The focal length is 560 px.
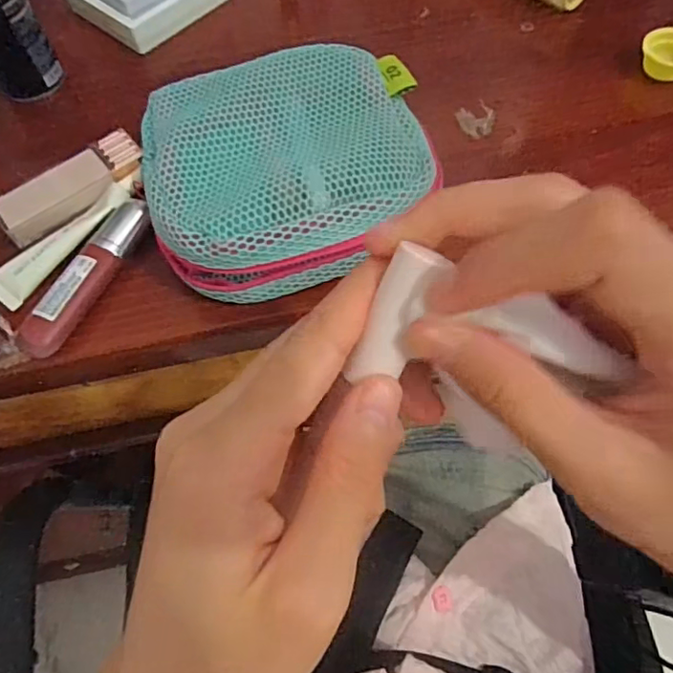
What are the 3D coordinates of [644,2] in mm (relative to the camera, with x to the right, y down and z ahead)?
(224, -243, 405)

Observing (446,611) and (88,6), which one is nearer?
(446,611)

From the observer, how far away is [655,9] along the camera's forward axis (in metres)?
0.403

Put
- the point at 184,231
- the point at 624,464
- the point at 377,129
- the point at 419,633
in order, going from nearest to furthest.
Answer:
the point at 624,464 → the point at 184,231 → the point at 377,129 → the point at 419,633

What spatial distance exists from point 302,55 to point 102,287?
176 mm

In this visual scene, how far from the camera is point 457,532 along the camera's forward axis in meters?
0.417

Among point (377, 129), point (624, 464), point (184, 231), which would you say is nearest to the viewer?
point (624, 464)

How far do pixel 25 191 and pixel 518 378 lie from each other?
12.22 inches

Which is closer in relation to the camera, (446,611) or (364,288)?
(364,288)

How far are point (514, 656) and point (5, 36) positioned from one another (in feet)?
1.646

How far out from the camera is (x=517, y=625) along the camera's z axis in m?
0.369

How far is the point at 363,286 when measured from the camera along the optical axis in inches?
5.77

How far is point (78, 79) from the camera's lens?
41.0 centimetres

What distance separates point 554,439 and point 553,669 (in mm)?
299

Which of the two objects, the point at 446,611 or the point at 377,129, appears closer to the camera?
the point at 377,129

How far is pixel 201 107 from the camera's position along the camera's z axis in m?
0.302

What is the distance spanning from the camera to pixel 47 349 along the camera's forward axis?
0.287 m

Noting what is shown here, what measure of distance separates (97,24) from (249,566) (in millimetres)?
431

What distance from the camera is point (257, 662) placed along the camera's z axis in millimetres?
131

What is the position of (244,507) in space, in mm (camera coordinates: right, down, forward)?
(-21, 39, 127)

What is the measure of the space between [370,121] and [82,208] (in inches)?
6.80

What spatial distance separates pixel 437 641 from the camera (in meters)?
0.355

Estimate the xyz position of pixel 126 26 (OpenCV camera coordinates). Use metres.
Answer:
(-0.147, -0.217, 0.391)
